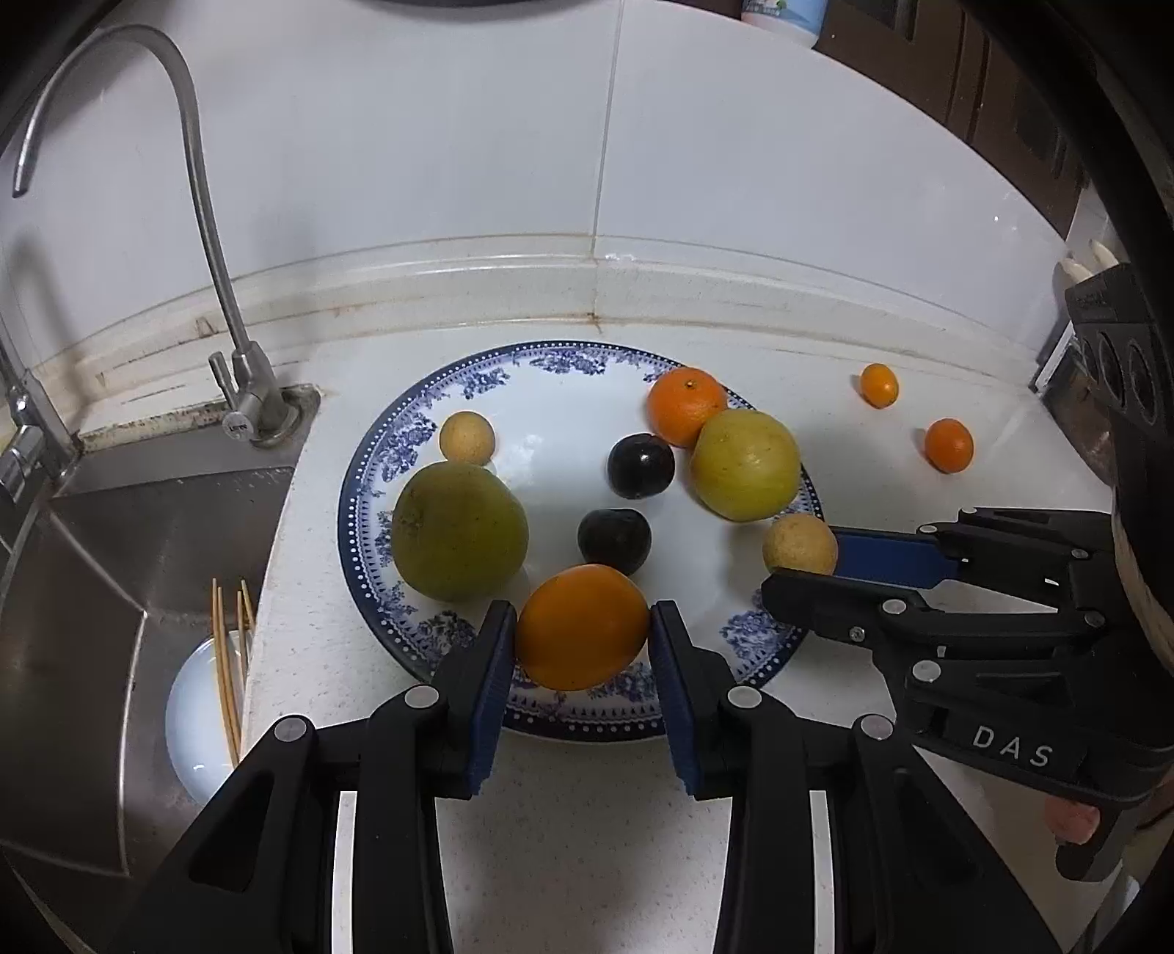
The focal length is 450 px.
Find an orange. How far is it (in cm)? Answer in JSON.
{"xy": [585, 624], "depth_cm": 10.7}
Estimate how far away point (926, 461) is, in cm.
25.6
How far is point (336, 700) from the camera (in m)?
0.133
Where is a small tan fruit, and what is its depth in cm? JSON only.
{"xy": [800, 541], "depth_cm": 13.1}
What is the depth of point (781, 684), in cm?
15.3
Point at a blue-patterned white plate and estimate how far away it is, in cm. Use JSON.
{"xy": [556, 402], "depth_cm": 24.0}
